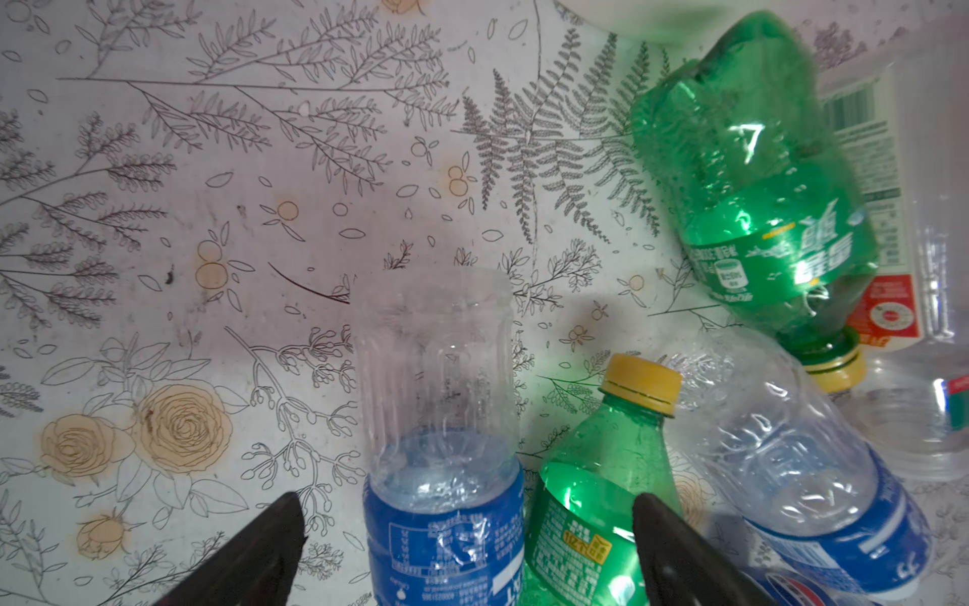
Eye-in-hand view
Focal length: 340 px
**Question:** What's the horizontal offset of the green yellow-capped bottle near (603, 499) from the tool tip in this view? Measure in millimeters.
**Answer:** 54 mm to the right

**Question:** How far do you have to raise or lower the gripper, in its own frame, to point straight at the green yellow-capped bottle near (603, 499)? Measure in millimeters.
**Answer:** 33 mm down

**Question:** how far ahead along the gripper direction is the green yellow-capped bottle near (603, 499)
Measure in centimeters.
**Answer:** 2.9 cm

